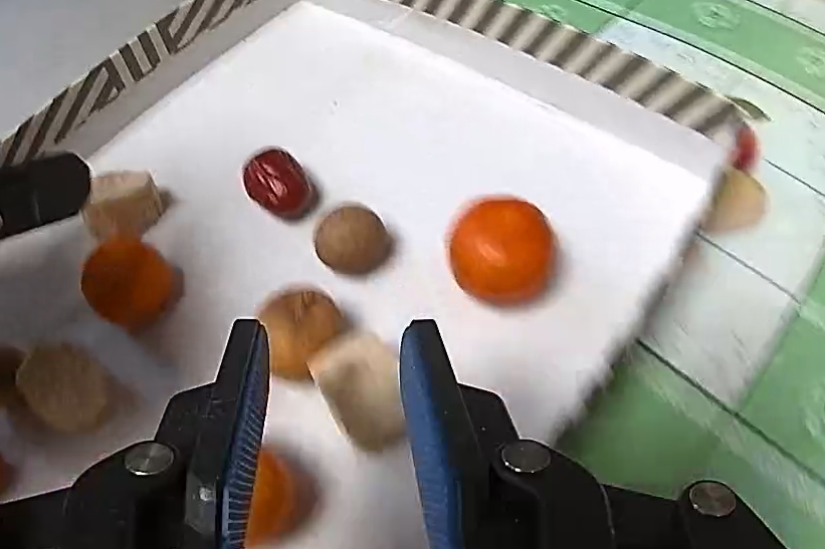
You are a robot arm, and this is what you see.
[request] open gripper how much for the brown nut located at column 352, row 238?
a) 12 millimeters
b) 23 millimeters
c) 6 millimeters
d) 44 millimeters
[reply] b)
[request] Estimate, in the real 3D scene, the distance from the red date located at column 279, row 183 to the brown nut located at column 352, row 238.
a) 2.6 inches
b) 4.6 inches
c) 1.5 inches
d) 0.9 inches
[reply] c)
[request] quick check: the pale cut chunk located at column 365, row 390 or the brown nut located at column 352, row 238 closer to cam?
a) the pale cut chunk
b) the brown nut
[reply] a)
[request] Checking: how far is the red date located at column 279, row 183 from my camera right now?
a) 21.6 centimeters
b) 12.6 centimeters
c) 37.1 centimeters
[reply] a)
